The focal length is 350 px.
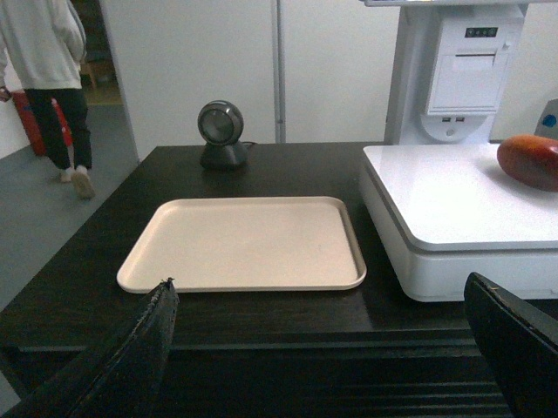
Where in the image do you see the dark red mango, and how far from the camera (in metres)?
(531, 160), 0.413 metres

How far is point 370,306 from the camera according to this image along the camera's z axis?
0.388m

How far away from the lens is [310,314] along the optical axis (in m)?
0.380

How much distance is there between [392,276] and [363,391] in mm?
135

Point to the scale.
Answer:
[453, 219]

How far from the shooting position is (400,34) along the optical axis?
60.7cm

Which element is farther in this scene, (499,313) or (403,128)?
(403,128)

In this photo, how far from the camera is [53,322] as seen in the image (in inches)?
14.91

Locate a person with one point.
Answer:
[48, 78]

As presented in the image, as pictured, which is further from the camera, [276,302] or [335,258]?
[335,258]

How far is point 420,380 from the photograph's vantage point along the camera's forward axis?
1.244 ft

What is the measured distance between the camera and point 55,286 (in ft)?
1.403

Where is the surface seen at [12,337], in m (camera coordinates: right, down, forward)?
(-0.286, 0.127, 0.365)

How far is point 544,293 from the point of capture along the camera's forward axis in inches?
14.10

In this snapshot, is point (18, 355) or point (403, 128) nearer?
point (18, 355)

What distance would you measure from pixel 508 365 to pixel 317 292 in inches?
13.00

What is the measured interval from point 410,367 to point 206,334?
0.217 meters

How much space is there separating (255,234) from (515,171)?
13.86 inches

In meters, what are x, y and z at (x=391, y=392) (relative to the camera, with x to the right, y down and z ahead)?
(0.115, 0.195, 0.386)

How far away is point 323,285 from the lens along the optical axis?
40.4cm
